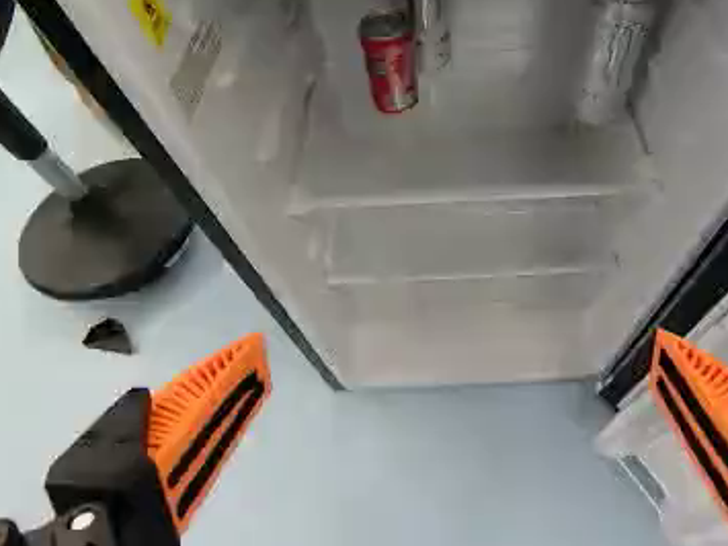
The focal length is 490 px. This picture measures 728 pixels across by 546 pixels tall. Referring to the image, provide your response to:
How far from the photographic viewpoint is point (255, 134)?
1.497ft

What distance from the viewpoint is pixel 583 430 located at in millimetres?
733

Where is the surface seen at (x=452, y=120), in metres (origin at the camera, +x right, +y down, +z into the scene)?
(0.139, -0.240, 0.744)

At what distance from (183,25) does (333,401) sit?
622 mm

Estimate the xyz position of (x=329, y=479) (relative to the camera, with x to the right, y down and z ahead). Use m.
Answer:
(-0.046, 0.306, 0.774)

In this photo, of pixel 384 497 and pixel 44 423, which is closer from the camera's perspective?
pixel 384 497

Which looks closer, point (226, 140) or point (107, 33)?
point (107, 33)

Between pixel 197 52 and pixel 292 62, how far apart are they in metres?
0.217

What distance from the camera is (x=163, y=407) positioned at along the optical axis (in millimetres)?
150

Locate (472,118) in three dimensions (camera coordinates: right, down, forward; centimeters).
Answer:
(17.0, -24.2, 73.5)

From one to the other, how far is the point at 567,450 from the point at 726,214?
0.484 m

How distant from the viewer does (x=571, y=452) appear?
0.723 metres

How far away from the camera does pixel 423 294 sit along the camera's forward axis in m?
0.822

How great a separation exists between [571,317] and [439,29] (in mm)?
501

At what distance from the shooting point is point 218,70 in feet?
1.263

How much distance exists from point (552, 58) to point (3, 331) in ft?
3.460

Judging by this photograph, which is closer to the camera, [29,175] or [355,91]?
[355,91]

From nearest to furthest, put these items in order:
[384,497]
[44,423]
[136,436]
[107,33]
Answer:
[136,436] → [107,33] → [384,497] → [44,423]

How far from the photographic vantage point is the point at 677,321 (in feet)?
1.565

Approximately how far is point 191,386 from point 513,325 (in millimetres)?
720

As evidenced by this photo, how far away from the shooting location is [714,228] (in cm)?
38.4

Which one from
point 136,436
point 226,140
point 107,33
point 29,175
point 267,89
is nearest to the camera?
point 136,436

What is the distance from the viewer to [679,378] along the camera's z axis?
144mm
